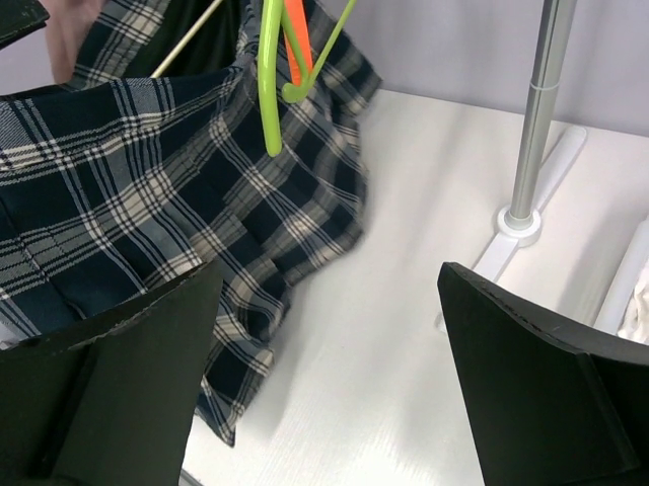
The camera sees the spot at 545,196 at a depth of 0.50 meters.
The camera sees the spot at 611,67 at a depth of 0.50 meters.
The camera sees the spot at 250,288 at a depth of 0.45 meters.
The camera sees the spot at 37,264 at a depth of 0.31 meters.
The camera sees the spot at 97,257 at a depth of 0.34 meters.
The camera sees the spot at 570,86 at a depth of 0.54 meters.
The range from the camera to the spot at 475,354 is 0.12 meters.
